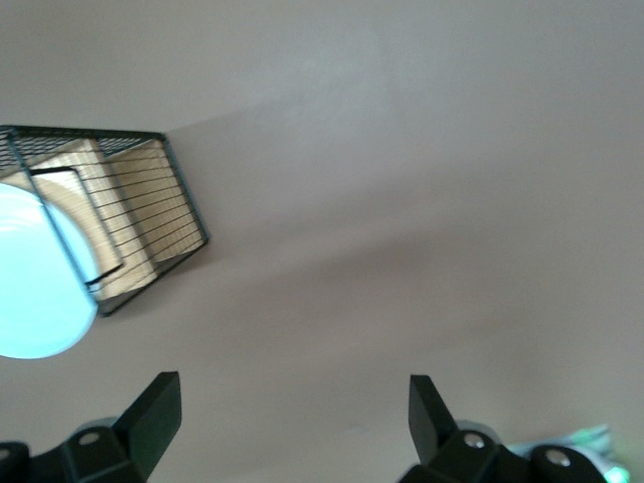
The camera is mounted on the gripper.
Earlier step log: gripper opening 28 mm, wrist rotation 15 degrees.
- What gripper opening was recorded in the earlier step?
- 28 mm
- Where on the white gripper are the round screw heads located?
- The gripper with the round screw heads is black, not white.
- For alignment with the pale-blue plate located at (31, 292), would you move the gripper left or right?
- left
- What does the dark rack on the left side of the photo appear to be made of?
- The rack appears to be made of metal wire.
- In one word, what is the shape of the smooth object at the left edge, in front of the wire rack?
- Round
